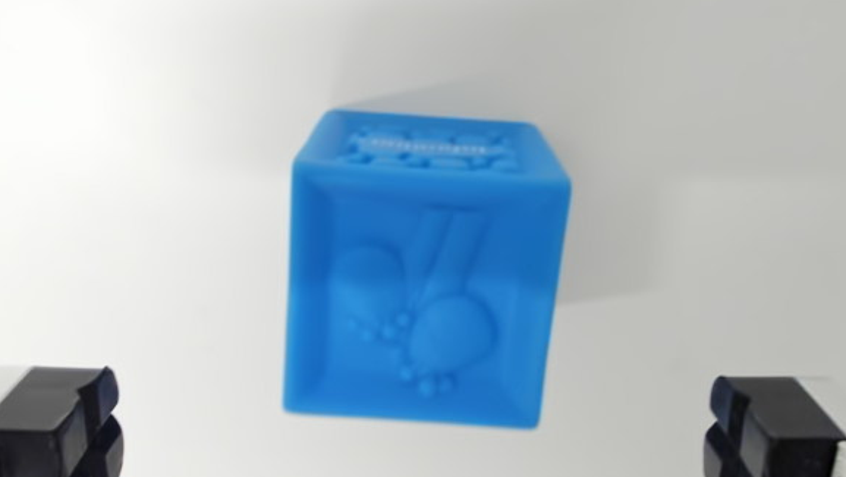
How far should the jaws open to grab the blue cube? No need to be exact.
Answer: I'd put it at 2 inches.
